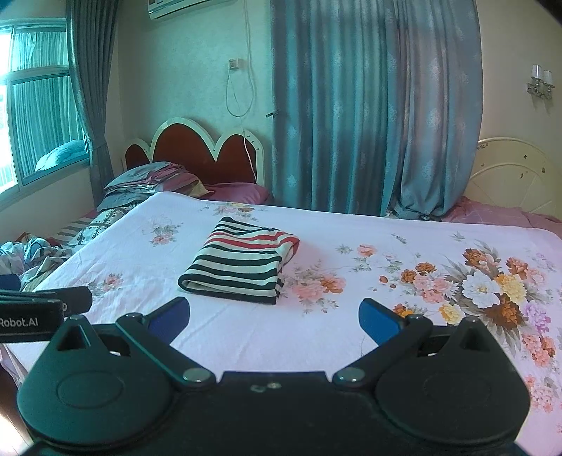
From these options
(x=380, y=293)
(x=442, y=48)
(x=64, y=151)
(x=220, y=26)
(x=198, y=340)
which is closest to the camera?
(x=198, y=340)

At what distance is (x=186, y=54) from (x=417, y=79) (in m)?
1.797

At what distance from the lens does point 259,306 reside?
1.689 ft

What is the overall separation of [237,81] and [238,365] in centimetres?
195.5

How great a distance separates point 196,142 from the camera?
196.3 cm

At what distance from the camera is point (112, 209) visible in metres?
1.516

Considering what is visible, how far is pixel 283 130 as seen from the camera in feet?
5.749

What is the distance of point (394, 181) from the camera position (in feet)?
5.428

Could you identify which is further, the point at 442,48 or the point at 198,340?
the point at 442,48

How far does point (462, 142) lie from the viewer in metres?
1.373

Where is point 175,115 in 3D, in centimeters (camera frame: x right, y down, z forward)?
(-88.3, -106.7, 195.8)

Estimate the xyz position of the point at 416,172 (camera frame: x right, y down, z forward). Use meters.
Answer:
(0.936, -0.458, 1.575)

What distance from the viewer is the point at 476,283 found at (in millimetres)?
522

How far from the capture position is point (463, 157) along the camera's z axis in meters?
1.409

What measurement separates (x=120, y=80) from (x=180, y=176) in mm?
1434

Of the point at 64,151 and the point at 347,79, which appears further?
the point at 64,151

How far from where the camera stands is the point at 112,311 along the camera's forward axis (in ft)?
1.579

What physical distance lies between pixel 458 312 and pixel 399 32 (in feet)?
5.783

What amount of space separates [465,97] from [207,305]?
192.7cm

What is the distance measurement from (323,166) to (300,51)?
0.849m

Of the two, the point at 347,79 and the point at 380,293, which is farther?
the point at 347,79

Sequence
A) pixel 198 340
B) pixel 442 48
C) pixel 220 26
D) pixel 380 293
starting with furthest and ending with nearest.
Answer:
pixel 220 26
pixel 442 48
pixel 380 293
pixel 198 340

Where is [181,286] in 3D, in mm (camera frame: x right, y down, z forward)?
(-218, 103, 554)
